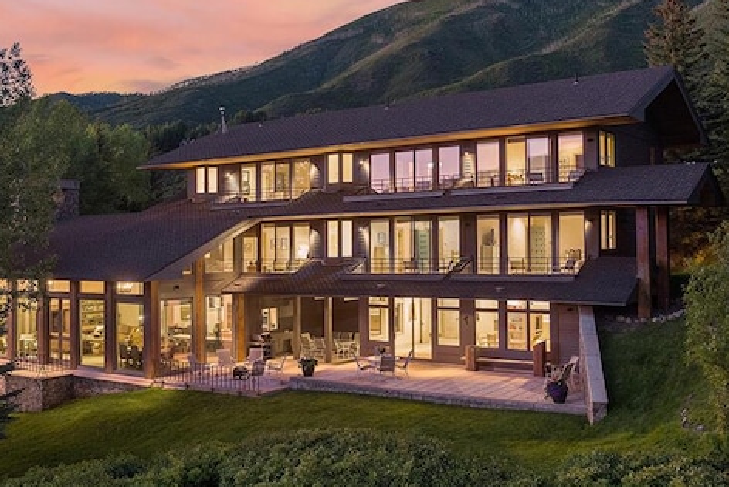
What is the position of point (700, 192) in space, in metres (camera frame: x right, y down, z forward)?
(10.99, -1.67, 24.59)

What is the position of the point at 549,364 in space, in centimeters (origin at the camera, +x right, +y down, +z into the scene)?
(564, 368, 2288)

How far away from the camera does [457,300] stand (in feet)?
85.9

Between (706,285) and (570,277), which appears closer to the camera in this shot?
(706,285)

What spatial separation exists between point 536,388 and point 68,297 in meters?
17.6

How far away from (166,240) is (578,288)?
49.3 feet

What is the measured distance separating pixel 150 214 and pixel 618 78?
2114cm

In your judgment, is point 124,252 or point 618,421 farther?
point 124,252

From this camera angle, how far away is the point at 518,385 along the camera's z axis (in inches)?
855

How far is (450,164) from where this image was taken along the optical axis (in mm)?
28125

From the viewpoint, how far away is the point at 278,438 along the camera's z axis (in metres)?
10.7

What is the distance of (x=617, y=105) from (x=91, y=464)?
19807 mm

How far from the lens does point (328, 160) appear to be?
3122cm

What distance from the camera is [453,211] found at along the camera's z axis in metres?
25.7

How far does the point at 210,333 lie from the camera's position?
2861 cm

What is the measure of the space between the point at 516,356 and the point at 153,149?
180 ft

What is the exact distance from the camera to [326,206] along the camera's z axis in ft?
95.4

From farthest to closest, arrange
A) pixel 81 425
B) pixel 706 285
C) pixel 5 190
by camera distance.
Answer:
pixel 5 190 → pixel 81 425 → pixel 706 285

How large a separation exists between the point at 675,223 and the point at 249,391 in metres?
20.7

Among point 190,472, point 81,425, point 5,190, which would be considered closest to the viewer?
point 190,472

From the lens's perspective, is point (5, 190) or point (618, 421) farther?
point (5, 190)

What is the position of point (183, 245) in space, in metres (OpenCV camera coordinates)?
(-6.58, 0.06, 26.78)

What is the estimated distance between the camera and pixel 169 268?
2509cm
